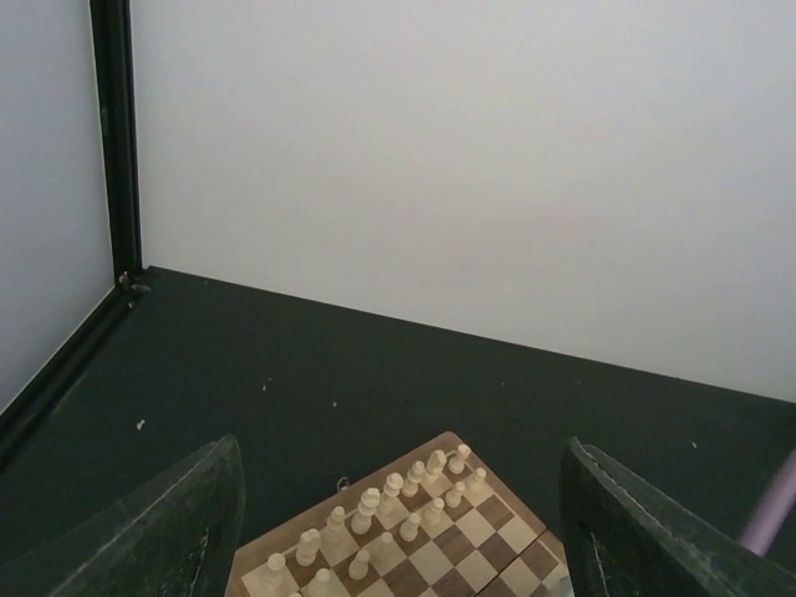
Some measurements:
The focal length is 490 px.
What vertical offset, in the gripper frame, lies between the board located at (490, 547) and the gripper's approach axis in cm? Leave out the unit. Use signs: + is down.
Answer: +33.2
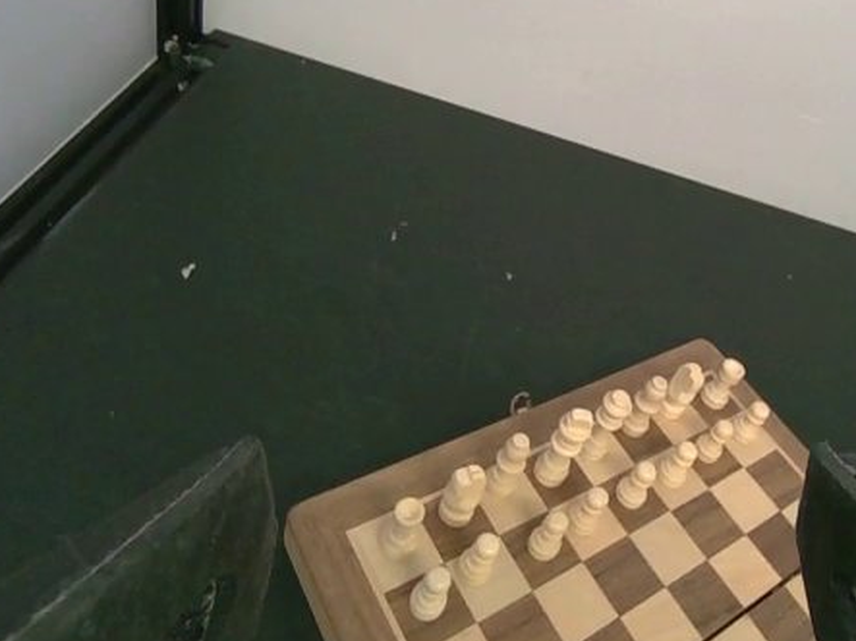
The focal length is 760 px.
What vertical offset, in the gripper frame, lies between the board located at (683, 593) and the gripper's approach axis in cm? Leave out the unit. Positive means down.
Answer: +24.6
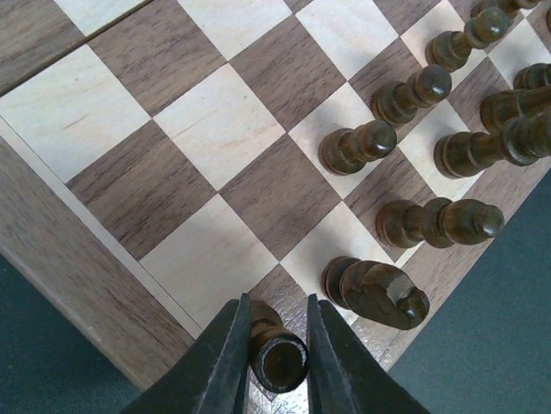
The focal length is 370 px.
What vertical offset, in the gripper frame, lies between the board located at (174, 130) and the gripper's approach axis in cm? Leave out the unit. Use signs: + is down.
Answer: -4.0
